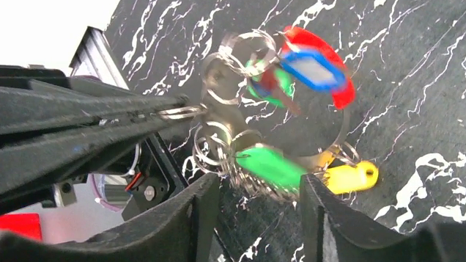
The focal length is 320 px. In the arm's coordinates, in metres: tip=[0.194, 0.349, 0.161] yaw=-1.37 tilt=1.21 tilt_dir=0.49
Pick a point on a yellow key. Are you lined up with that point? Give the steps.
Yellow key: at (347, 178)
Where the gripper would land if lowered straight down: (366, 195)
Error right in the image: about -0.007 m
Error up in the image: about 0.013 m
Image right, in the arm's axes = (cos(yaw), sin(yaw)) = (cos(-1.37), sin(-1.37)) = (0.199, -0.980)
Image up, in the arm's axes = (-sin(yaw), cos(yaw)) = (0.980, 0.199)
Move = error right * image right + error up * image up = -0.007 * (0.199, -0.980) + 0.013 * (0.980, 0.199) = (0.011, 0.009) m
Goal = tip + move = (0.194, 0.349) + (0.011, 0.009) = (0.205, 0.358) m
Length of the move = sqrt(0.011^2 + 0.009^2) = 0.014 m
Lined up (within 0.02 m)? 0.014 < 0.02, so yes
